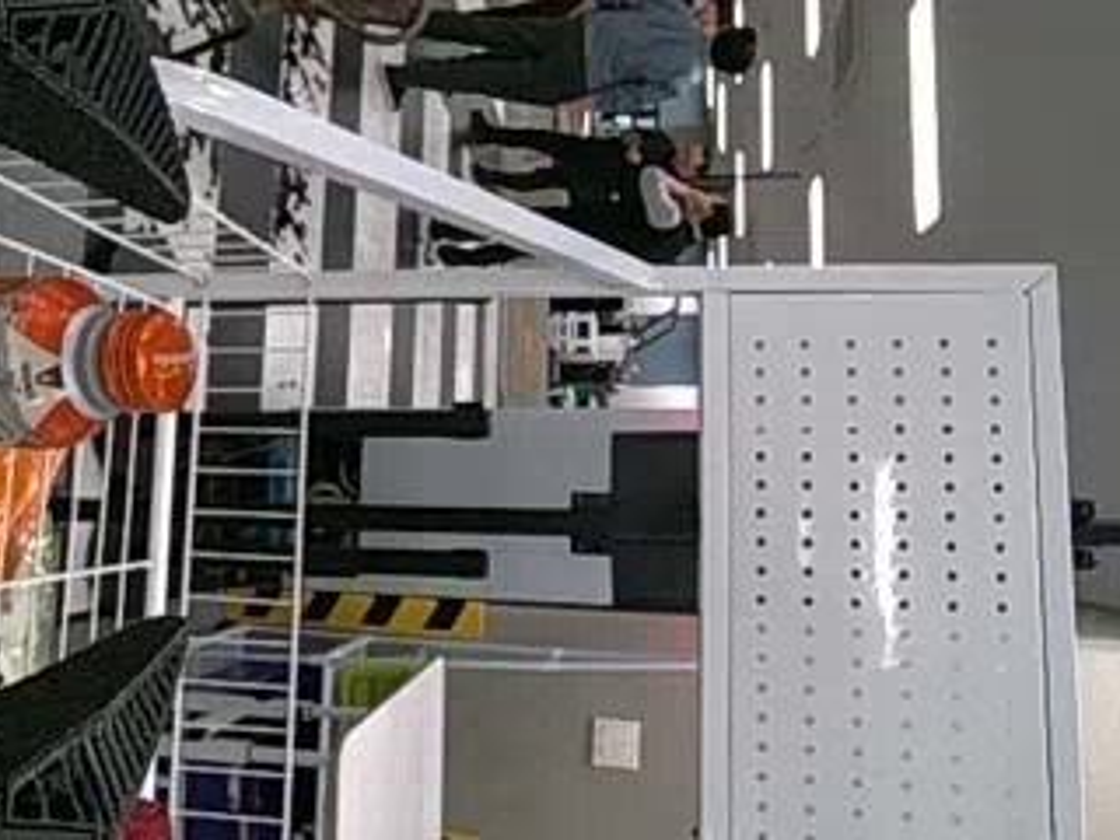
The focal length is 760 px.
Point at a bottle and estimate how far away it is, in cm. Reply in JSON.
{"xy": [5, 362], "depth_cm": 25.7}
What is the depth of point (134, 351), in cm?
26.4
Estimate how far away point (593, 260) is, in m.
0.395
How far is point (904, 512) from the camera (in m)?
0.413
